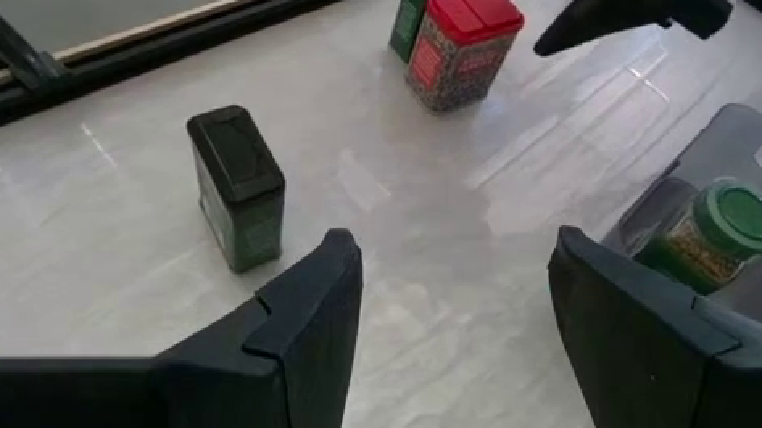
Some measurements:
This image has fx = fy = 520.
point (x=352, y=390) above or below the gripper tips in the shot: Below.
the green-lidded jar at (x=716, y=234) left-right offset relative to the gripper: 5.9 inches right.
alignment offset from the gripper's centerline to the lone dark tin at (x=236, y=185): 3.6 inches left / 1.5 inches down.
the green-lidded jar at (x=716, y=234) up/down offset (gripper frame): 2.7 inches down.
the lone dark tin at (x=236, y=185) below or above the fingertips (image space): Above.
